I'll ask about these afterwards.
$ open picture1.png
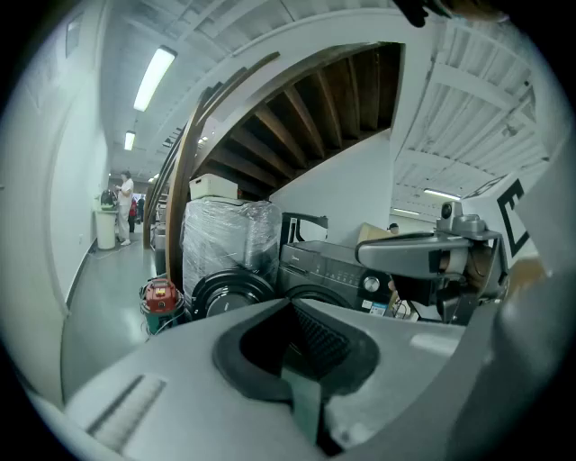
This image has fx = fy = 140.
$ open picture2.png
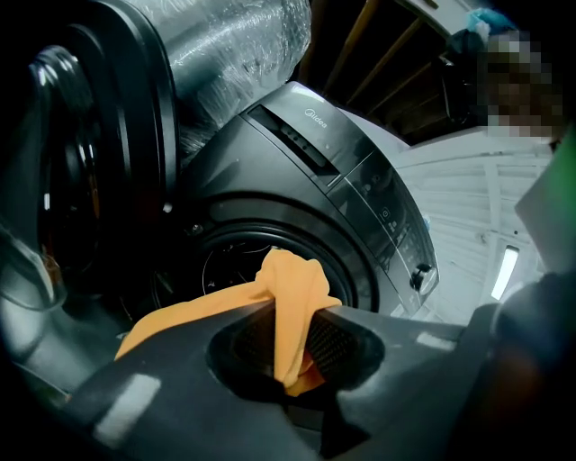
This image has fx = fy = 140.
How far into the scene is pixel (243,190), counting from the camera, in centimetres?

18.2 cm

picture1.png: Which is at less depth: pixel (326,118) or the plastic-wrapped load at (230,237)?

The plastic-wrapped load at (230,237)

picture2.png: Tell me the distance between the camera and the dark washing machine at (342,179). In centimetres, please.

18.2 cm

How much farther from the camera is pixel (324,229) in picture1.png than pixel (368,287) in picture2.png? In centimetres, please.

127.5 cm

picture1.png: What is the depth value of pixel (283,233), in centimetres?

146.9 cm

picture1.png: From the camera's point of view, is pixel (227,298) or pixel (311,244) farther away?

Pixel (311,244)

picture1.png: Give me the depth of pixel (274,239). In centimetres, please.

93.6 cm

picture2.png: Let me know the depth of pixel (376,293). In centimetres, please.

21.1 cm

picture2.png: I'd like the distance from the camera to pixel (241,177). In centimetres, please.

18.2 cm

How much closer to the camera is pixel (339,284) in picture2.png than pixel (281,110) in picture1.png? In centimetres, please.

71.5 cm

